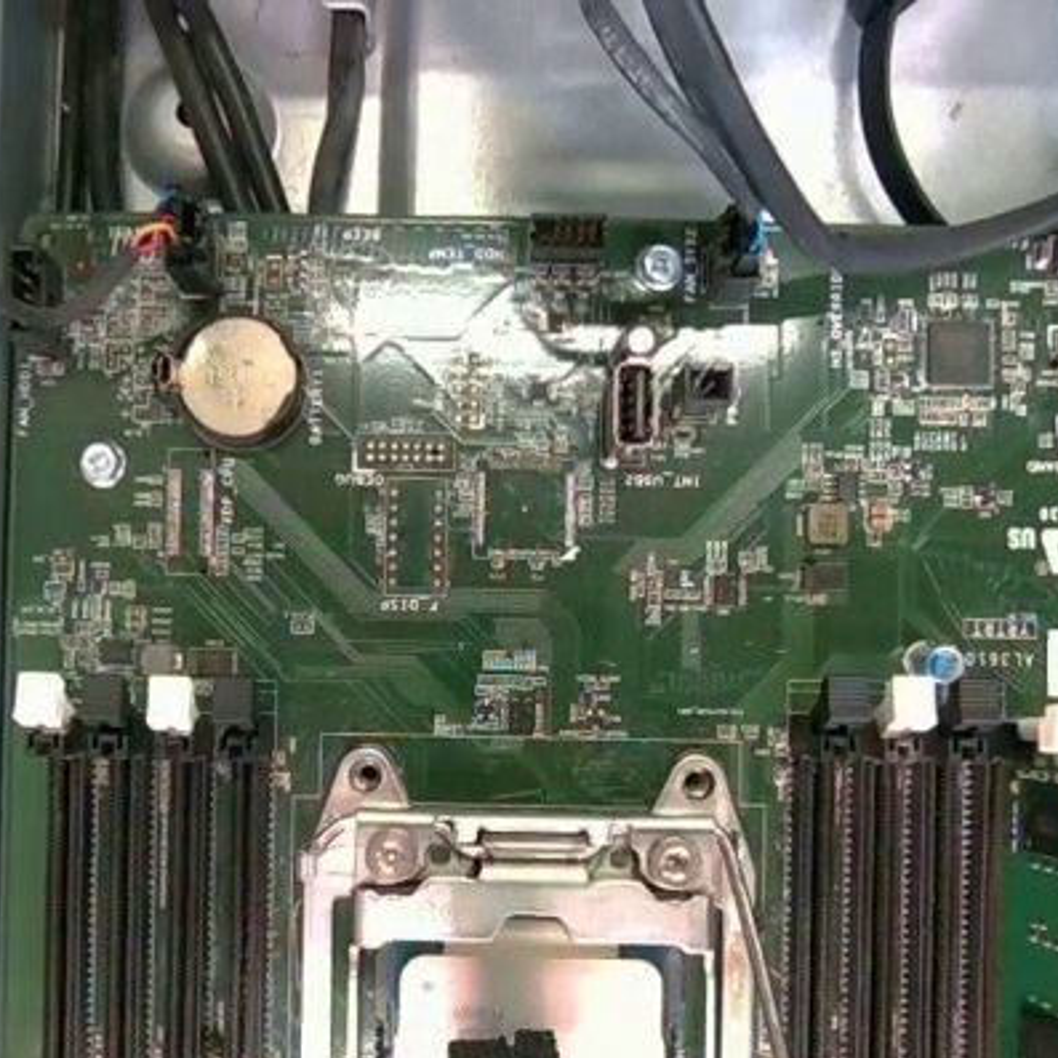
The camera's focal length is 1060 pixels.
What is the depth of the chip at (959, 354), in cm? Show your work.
True size ≈ 1.1 cm
Edge pixels: (959, 321), (959, 387)
Apparent size = 387 - 321 = 66 px
Distance from the camera = focal length * true size / apparent size = 1060 * 1.1 / 66 = 17.7 cm
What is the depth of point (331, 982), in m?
0.18
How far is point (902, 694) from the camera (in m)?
0.16
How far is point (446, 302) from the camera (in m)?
0.18
